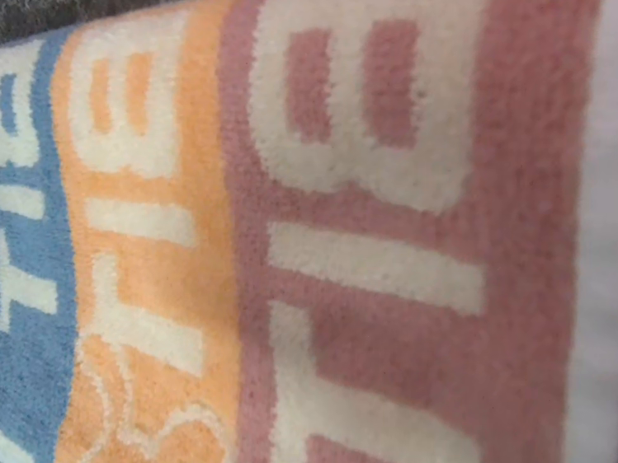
- Next, the distance between the spot at pixel 120,371 and the striped towel at 340,244. In centimetres, please. Reply in plain English.
- 8.4 centimetres or so.
- Next, the distance between the spot at pixel 172,419 and the spot at pixel 70,428. In centimetres, please. Reply in plain English.
- 5.0 centimetres or so.
- Next, the distance between the spot at pixel 405,406 and the spot at pixel 384,282. In centimetres, please. Reply in plain English.
- 2.0 centimetres or so.
- Next, the distance between the spot at pixel 188,156 and the spot at pixel 538,446. In centimetres, please. Reply in plain English.
- 8.0 centimetres or so.
- Please report the distance between the lens and the striped towel at 340,244. In centimetres, please. Reply in plain English.
- 9.9 centimetres or so.
- What distance separates the spot at pixel 384,282 from the camera, in centimetres? Reply in plain English.
- Its depth is about 9.5 centimetres.
- Quick one: depth of the spot at pixel 120,371, in centimetres? Reply in plain English.
- Estimated at 15.0 centimetres.
